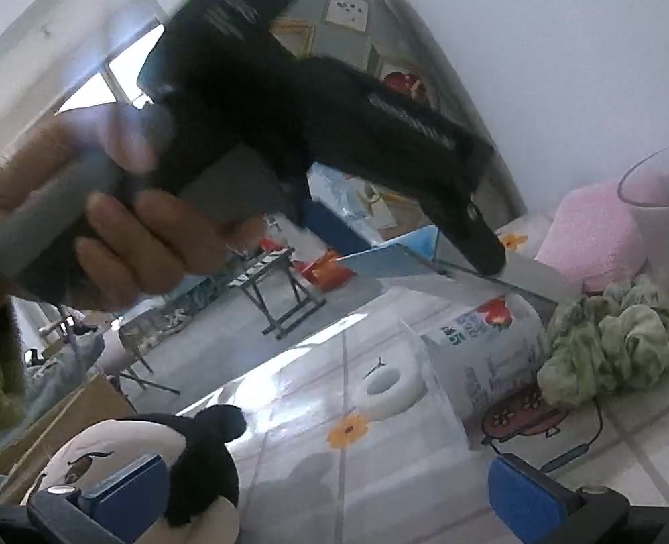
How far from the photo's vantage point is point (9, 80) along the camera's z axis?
9.947 ft

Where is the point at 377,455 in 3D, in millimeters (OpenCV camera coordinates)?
(23, 98, 257)

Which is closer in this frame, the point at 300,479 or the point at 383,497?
the point at 383,497

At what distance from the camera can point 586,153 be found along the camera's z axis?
0.393m

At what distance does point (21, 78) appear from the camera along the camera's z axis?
3152 mm

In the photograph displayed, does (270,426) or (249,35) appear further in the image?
(270,426)

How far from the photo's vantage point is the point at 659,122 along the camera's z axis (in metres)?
0.255

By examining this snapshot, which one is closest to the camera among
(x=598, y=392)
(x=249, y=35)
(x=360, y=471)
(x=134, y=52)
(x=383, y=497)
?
(x=249, y=35)

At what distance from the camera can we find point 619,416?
0.579ft

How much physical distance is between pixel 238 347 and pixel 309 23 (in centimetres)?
191.7

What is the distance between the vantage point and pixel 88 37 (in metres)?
3.267

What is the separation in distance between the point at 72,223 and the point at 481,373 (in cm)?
17.9

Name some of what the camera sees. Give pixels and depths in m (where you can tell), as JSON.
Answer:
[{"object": "black-haired plush doll", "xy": [193, 471], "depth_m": 0.216}, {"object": "scrunchie", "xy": [609, 344], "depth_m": 0.180}, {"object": "carton", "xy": [401, 260], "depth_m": 0.231}, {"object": "cardboard box", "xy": [66, 418], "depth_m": 0.373}, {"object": "printed wrapped pack", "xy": [488, 351], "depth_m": 0.215}, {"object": "white tape ring", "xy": [391, 391]}]

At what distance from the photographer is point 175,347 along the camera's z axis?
10.615 feet

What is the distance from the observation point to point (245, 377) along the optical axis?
0.492m

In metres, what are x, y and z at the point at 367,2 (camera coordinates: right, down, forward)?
(0.044, -0.373, 0.621)

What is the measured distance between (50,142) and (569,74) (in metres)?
0.355

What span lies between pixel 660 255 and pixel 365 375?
225 mm
